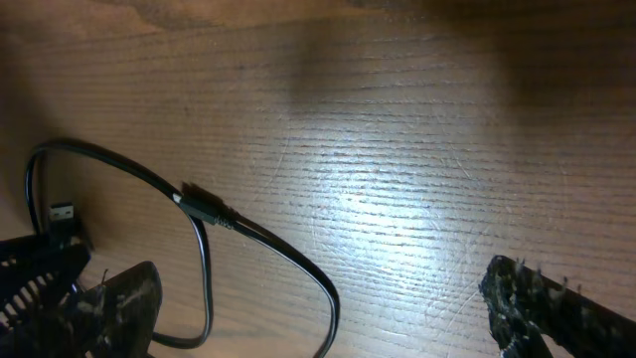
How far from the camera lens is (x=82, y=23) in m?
0.154

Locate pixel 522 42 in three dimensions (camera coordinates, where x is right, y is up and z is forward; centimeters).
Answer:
(6.8, 4.4, 10.5)

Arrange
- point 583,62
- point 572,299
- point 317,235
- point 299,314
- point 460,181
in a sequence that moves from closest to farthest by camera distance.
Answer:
1. point 572,299
2. point 583,62
3. point 460,181
4. point 317,235
5. point 299,314

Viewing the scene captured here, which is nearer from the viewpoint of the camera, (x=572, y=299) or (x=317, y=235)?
(x=572, y=299)

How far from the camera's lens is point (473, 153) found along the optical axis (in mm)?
124

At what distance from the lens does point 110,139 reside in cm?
18.0

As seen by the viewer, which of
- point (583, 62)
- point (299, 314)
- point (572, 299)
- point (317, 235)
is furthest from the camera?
point (299, 314)

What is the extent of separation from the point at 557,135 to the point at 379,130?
0.206 ft

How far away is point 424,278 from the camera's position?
0.507 feet

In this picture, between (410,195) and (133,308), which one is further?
(410,195)

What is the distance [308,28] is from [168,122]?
0.286ft

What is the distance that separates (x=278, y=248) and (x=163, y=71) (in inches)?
4.12

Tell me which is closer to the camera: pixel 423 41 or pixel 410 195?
pixel 423 41

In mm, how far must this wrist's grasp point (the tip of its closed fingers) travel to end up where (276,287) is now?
101

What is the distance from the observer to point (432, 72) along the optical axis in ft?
0.383

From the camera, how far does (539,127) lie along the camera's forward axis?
0.113 metres

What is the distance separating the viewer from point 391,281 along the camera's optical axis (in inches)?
6.35

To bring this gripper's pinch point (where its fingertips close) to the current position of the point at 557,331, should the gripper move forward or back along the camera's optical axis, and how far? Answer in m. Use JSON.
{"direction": "back", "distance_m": 0.027}

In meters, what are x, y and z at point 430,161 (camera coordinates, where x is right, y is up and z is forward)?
(0.047, 0.006, 0.130)

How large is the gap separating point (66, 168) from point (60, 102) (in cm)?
4.5

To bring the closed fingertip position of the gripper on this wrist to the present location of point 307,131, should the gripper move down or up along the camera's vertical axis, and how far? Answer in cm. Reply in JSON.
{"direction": "up", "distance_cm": 5.5}

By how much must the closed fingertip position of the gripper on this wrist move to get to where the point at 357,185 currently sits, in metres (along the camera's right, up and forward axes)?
(0.019, 0.031, 0.050)

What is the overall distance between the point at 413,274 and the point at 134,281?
0.121 meters

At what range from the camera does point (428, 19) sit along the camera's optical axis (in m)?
0.110

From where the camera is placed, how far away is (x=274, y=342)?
0.693 feet

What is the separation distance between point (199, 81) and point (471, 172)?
0.124 metres

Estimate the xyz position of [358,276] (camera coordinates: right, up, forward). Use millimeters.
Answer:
(22, -51, 167)
